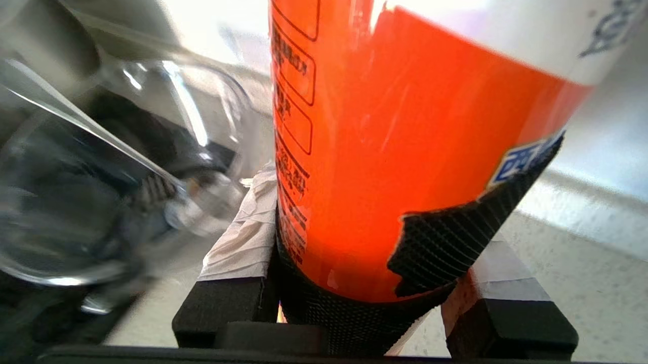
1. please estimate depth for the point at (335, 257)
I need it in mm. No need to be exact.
67
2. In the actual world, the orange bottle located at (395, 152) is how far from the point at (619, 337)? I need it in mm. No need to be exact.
231
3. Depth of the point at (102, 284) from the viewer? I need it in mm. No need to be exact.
205
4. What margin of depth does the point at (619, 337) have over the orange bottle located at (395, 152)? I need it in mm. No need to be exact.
141
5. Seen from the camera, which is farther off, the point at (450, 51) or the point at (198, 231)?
point at (198, 231)
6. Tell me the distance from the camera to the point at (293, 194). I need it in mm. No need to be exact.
65
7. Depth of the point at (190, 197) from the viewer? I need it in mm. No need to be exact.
208
